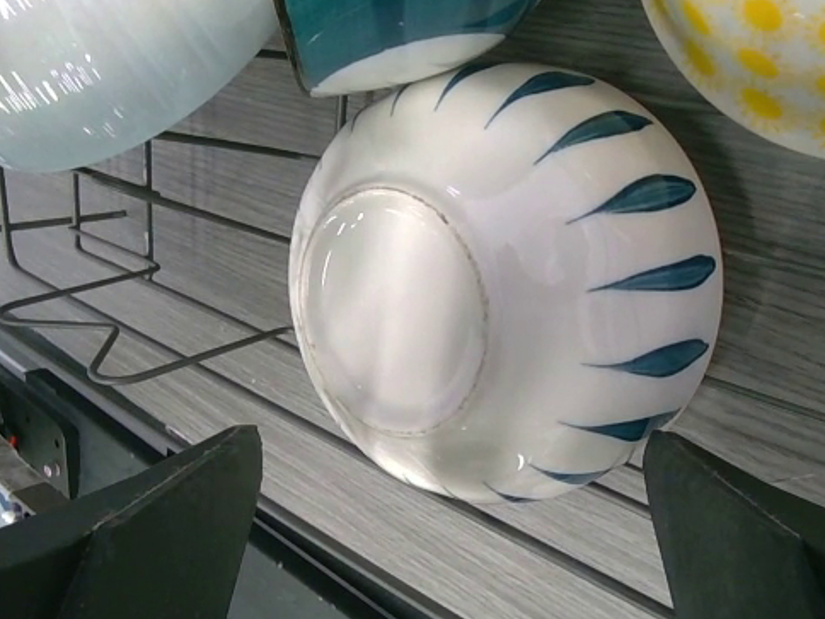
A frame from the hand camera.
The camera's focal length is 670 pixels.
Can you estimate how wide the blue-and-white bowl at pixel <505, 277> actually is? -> 0.095 metres.
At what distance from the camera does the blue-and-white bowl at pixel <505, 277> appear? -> 0.121 metres.
